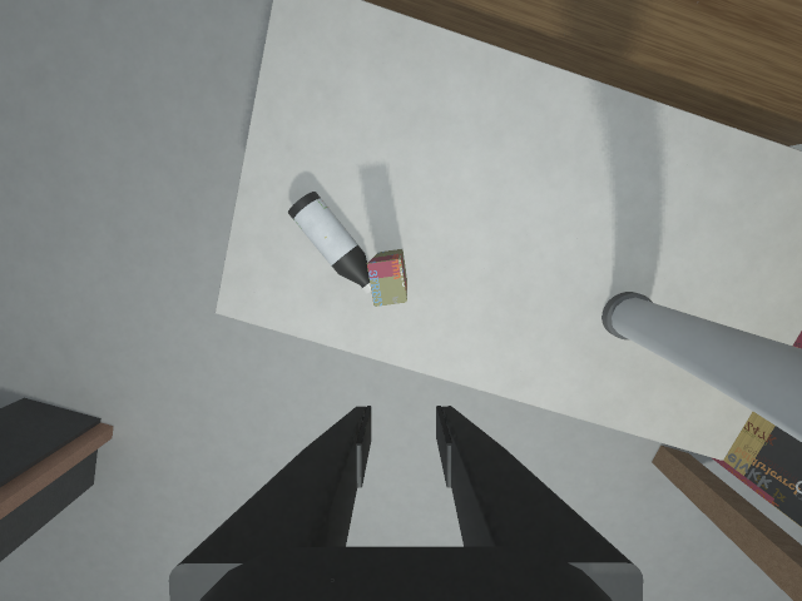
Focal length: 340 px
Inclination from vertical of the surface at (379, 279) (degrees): 90
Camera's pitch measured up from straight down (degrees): 13
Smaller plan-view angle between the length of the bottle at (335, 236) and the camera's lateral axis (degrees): 52
